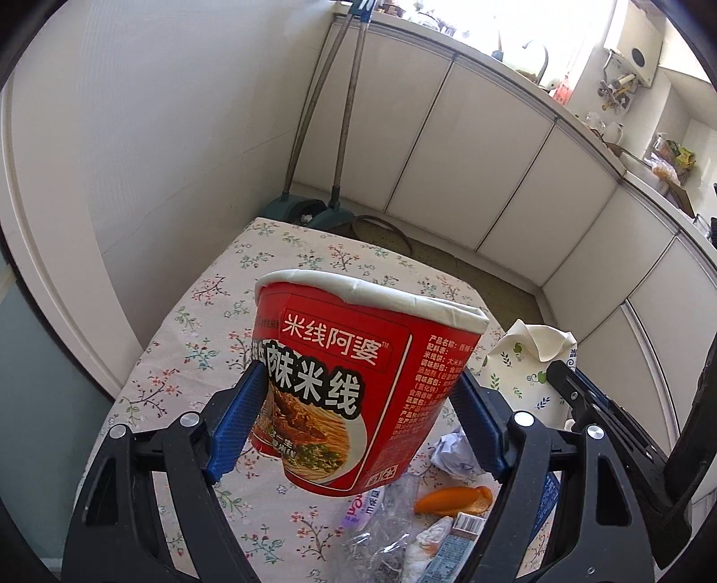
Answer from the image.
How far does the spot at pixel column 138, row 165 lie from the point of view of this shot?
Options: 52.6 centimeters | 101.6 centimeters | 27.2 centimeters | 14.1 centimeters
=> 27.2 centimeters
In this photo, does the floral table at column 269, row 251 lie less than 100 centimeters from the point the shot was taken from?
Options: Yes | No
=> Yes
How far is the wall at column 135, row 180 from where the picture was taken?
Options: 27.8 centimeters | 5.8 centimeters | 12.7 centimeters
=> 27.8 centimeters
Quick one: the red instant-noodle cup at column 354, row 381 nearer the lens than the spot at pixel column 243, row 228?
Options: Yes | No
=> Yes
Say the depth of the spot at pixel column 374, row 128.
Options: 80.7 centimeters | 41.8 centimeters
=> 80.7 centimeters
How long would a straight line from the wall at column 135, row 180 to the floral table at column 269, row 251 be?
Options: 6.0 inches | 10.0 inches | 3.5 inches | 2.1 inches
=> 10.0 inches
